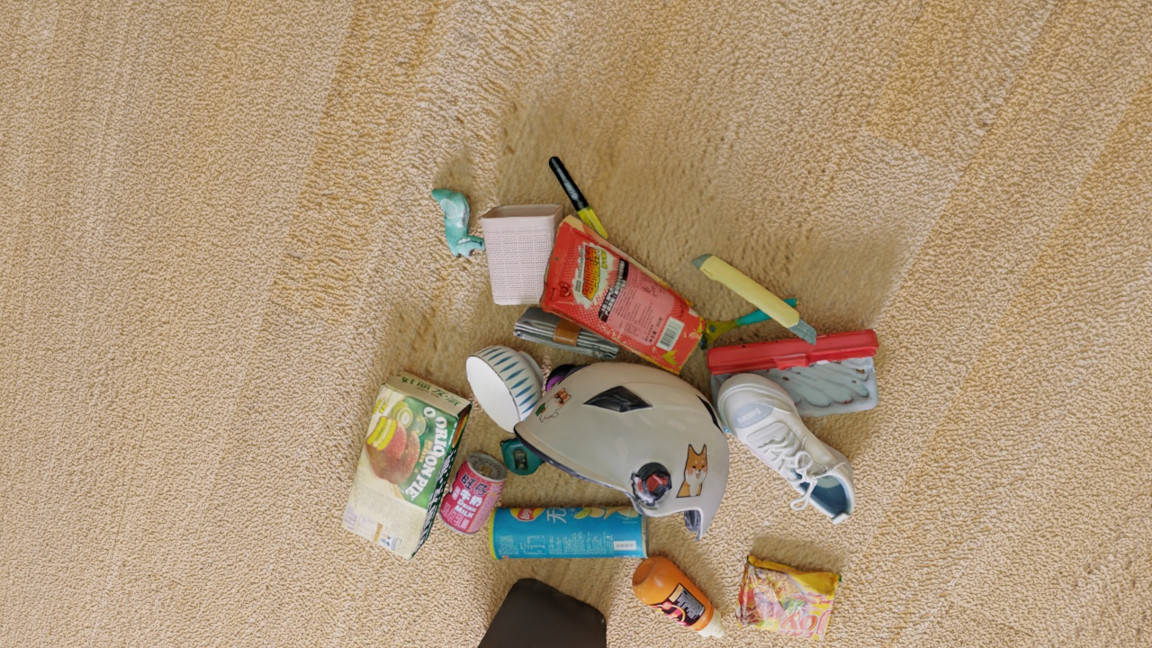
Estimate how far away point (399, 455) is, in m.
1.09
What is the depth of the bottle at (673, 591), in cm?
113.0
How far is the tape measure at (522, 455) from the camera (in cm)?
112.5
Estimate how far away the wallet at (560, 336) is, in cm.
102.5
